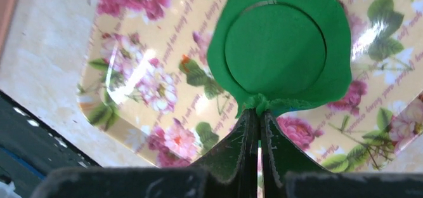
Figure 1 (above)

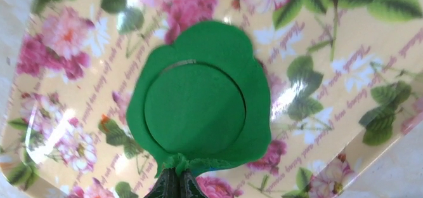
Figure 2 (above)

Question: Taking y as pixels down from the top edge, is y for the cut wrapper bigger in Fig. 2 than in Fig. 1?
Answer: Yes.

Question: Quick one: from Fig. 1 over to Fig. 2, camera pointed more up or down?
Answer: Up.

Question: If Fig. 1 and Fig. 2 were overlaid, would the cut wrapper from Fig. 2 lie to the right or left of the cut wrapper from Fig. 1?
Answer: Left.

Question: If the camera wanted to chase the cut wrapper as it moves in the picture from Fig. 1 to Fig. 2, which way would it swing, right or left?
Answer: Left.

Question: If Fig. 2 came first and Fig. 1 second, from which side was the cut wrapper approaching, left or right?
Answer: Left.

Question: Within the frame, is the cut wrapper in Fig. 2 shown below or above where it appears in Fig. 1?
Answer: Below.

